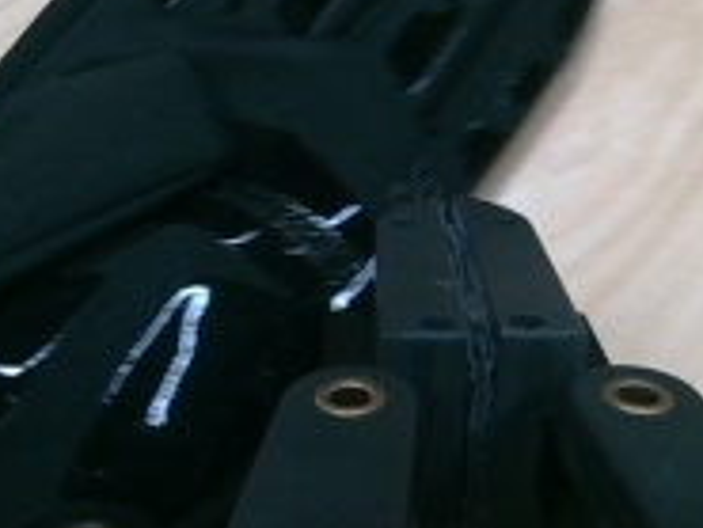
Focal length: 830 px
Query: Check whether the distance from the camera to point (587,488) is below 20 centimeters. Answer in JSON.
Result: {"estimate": true}
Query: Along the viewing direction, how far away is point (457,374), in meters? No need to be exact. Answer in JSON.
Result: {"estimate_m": 0.08}
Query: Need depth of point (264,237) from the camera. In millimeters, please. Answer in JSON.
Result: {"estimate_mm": 140}
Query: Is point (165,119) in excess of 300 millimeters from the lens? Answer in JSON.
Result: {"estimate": false}
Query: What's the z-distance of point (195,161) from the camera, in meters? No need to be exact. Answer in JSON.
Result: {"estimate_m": 0.14}
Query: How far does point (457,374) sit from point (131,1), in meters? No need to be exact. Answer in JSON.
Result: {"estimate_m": 0.12}
